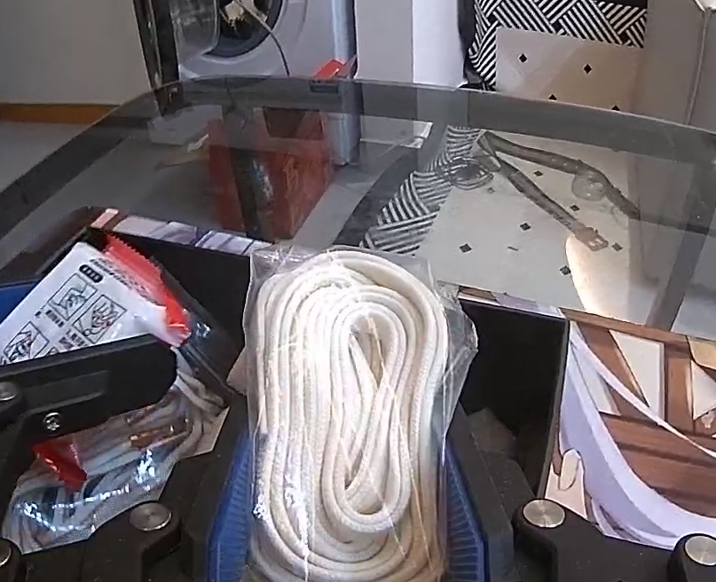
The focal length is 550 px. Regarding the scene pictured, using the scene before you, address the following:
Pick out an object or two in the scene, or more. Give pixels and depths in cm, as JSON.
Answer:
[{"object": "printed mat", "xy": [676, 428], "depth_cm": 19.1}]

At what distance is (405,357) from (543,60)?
155.7 cm

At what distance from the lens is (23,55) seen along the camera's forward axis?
156.3cm

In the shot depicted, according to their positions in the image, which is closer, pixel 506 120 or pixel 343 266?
pixel 343 266

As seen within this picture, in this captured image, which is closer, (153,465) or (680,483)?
(153,465)

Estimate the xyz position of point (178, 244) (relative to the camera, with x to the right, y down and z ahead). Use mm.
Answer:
(-61, -16, 178)

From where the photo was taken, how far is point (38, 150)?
5.159 feet

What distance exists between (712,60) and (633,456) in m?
0.715

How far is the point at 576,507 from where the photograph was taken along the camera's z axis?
6.78 inches

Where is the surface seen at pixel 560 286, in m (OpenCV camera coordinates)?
(0.117, -0.002, 0.302)

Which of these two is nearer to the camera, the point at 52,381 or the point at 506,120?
the point at 52,381

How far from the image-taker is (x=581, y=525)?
0.075m

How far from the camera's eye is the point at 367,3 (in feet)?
3.329

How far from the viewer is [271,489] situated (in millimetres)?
105

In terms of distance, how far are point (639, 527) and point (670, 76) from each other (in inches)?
37.61

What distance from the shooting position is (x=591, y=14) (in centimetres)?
126.7

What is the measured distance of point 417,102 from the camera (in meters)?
0.481
